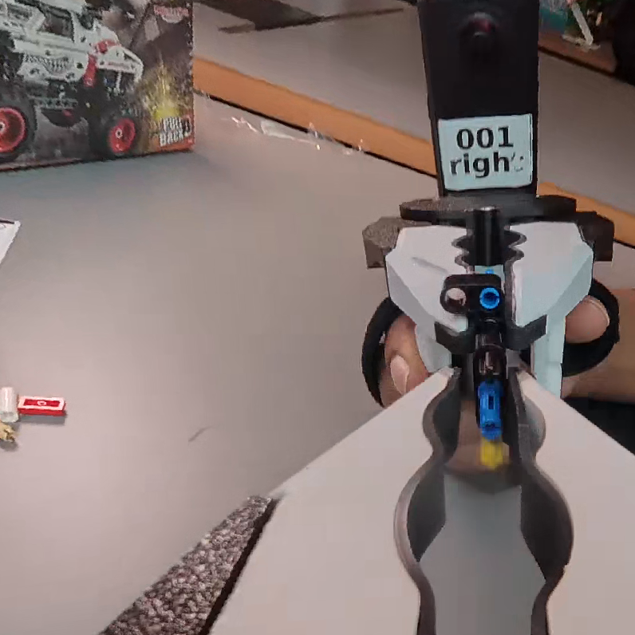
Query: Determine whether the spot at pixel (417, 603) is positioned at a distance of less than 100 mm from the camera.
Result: Yes.
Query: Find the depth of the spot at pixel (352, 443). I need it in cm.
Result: Around 10.9 cm.
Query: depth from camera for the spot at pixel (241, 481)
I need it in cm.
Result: Around 29.4 cm.
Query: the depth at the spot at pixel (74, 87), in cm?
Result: Around 53.9 cm.
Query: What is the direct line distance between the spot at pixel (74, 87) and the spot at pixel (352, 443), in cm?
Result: Around 48.6 cm.
